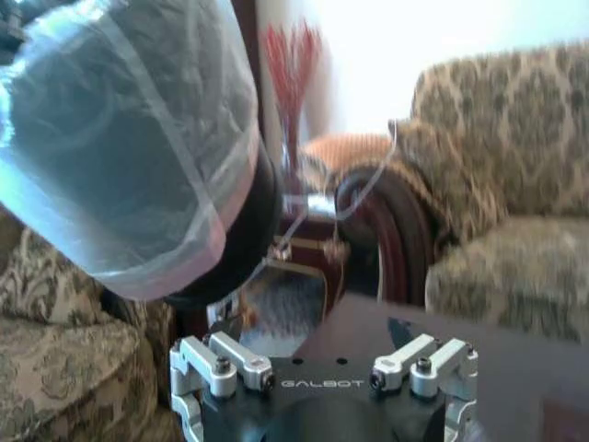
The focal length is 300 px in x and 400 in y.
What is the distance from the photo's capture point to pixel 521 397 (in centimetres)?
33.4

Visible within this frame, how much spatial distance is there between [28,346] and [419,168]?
1.09m

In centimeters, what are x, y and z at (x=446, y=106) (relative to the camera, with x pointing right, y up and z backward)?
(66.3, 39.6, -132.1)

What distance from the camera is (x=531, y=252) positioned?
32.28 inches

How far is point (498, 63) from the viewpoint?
1234 mm

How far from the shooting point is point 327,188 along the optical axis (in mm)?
1424

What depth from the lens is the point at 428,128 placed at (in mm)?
1029

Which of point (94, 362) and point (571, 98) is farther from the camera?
point (571, 98)

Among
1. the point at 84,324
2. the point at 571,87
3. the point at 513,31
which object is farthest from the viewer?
the point at 513,31

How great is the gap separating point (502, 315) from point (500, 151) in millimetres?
664

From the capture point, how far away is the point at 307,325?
4.972 feet

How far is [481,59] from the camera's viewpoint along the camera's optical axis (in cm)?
127.1

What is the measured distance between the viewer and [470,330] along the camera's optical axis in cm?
46.0

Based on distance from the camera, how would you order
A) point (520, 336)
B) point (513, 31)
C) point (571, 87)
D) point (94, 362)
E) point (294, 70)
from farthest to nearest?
point (294, 70) > point (513, 31) > point (571, 87) > point (94, 362) > point (520, 336)

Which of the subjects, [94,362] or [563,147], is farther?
[563,147]

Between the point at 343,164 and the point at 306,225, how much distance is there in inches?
12.39

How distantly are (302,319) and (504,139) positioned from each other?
1.10m

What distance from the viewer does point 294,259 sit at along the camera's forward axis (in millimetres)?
1317

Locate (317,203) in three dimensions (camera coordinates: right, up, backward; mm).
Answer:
(89, 69, -1288)

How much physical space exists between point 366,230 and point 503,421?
0.71m

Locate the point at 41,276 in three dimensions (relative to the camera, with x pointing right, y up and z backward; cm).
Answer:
(-60.0, -9.1, -69.7)

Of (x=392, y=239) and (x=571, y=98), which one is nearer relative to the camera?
(x=392, y=239)

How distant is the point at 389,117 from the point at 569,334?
1.26 meters
